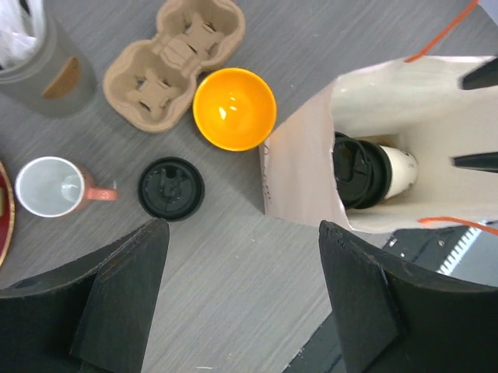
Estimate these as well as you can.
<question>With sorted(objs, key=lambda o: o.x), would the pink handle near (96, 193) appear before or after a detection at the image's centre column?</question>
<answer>before</answer>
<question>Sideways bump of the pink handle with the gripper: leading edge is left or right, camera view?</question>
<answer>left</answer>
